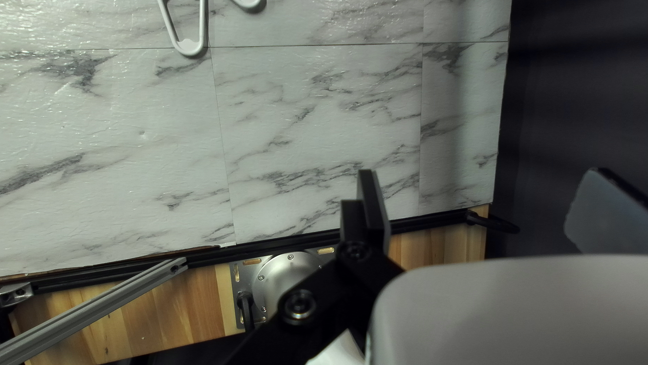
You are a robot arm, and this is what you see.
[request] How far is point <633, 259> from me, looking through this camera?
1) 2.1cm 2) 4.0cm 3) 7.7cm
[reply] 3)
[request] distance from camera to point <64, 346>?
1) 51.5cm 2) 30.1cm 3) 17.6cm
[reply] 1)
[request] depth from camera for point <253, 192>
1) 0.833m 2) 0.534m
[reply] 2)
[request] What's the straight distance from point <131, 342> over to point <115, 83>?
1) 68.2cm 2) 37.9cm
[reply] 2)
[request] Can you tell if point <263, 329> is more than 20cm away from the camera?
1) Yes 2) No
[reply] 2)
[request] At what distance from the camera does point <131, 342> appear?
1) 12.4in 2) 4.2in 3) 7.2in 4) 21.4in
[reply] 4)
